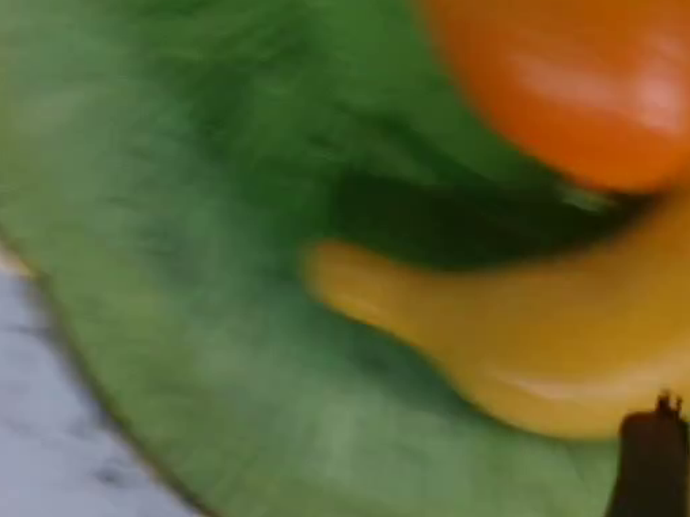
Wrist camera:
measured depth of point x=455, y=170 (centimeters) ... 25
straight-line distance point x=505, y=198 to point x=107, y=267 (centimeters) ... 8
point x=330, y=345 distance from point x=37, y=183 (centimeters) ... 7
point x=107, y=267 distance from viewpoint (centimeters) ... 27
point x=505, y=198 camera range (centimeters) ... 24
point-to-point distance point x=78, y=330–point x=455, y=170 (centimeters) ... 8
